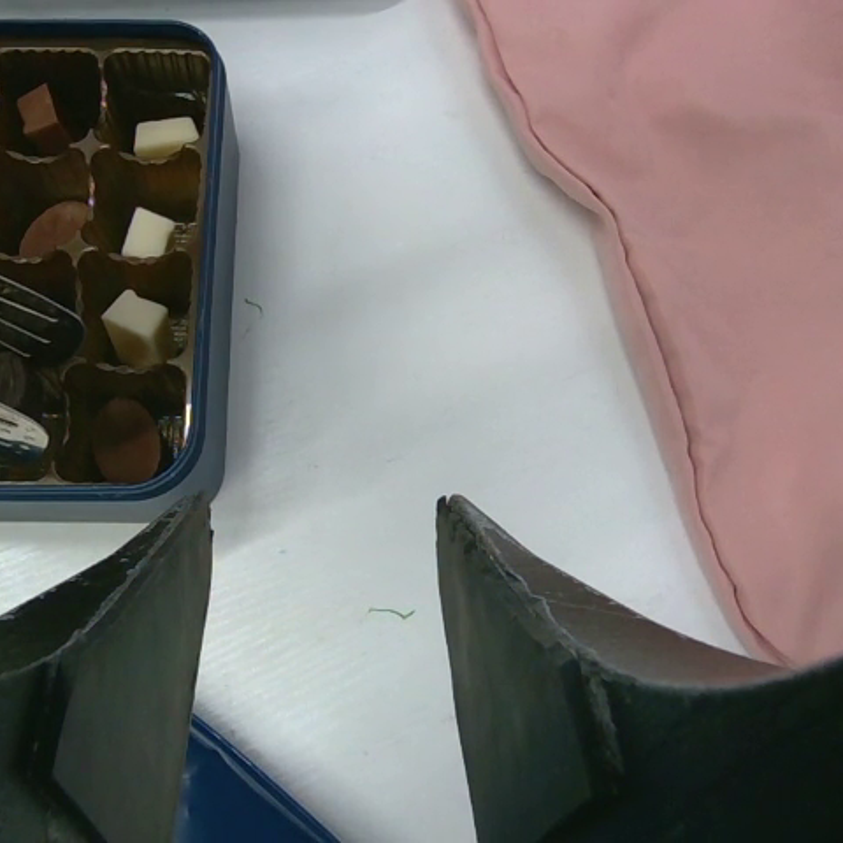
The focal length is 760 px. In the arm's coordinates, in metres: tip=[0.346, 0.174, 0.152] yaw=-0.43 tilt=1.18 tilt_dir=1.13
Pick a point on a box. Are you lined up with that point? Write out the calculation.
Box: at (213, 264)
Where the gripper would land if lowered vertically: (313, 579)
Error right in the image ≈ -0.036 m
Error up in the image ≈ 0.102 m
Image right, in the arm's axes = (cos(yaw), sin(yaw)) = (cos(-0.43), sin(-0.43)) = (0.909, -0.417)
Image up, in the arm's axes = (-sin(yaw), cos(yaw)) = (0.417, 0.909)
Move = error right × image right + error up × image up = -0.036 × (0.909, -0.417) + 0.102 × (0.417, 0.909) = (0.010, 0.108) m
Goal = tip + move = (0.346, 0.174) + (0.010, 0.108) = (0.356, 0.282) m
Length of the move = √(0.010² + 0.108²) = 0.108 m
Lined up (within 0.02 m)? 0.108 ≥ 0.02, so no
